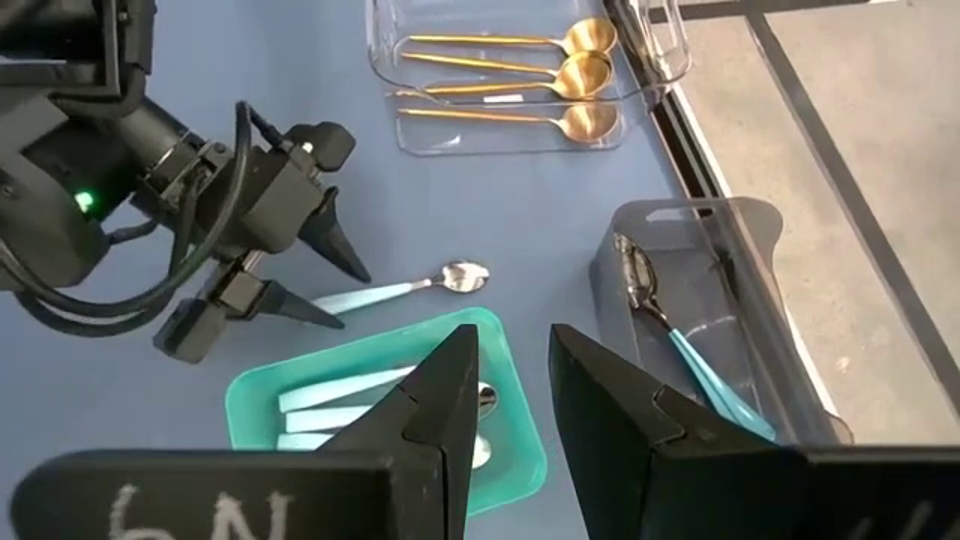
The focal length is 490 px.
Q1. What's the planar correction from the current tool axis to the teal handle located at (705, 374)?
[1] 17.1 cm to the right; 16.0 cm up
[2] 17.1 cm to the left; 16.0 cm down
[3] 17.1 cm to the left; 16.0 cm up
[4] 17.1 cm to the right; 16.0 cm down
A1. [4]

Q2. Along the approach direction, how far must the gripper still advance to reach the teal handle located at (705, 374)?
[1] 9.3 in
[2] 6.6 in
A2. [1]

